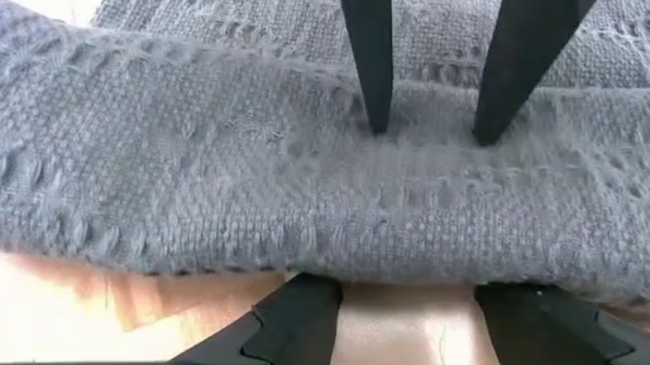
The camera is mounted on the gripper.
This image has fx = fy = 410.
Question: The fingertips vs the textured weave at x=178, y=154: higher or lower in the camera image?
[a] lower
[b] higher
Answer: [a]

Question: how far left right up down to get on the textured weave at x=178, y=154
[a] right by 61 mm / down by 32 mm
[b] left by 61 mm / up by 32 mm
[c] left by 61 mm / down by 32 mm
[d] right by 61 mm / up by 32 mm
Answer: [b]

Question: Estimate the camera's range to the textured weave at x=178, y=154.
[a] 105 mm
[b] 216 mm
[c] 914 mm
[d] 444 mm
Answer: [a]

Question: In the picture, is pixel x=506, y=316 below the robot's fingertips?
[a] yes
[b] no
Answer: [a]

